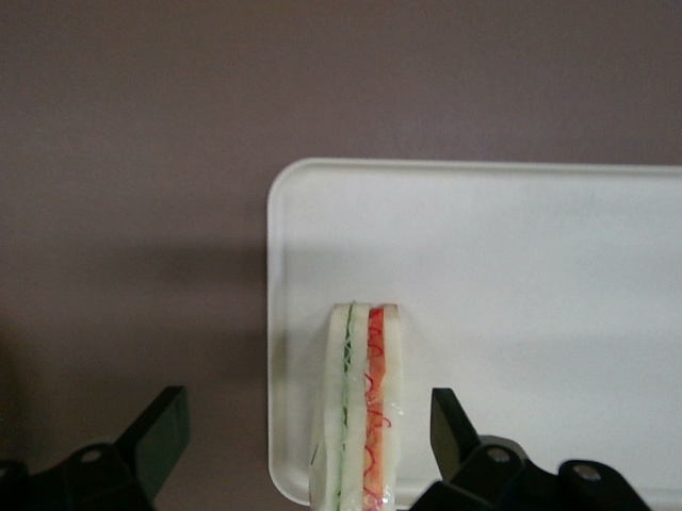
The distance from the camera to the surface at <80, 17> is 29.0 cm.
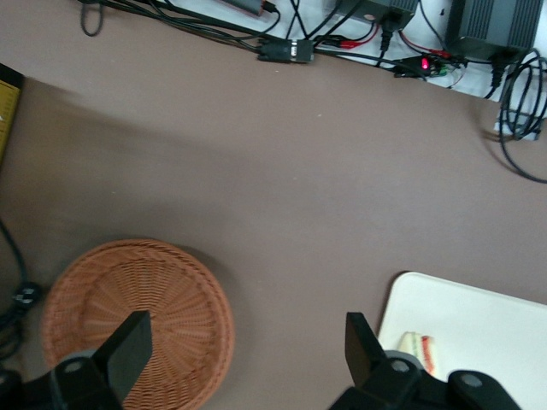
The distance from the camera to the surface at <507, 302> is 57.2 cm.
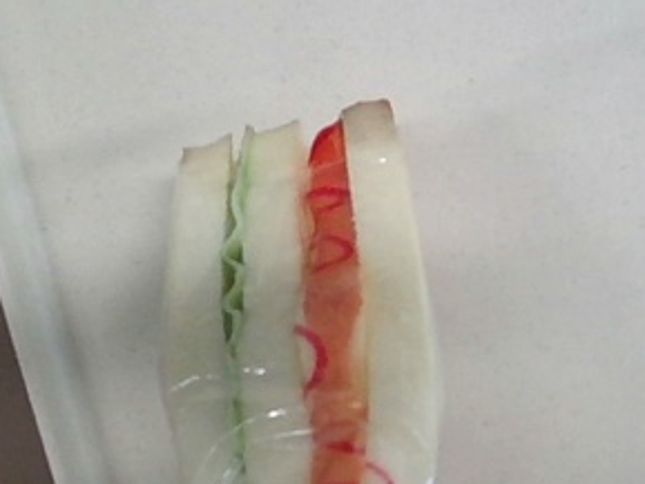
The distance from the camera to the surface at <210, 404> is 15.4 cm.
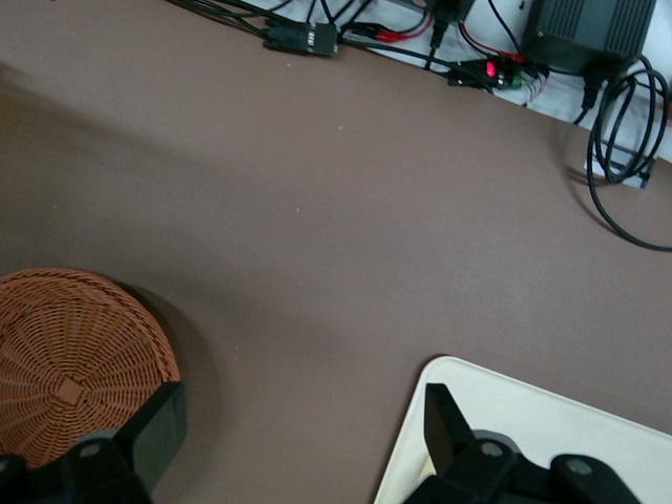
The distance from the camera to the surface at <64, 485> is 9.3 cm.
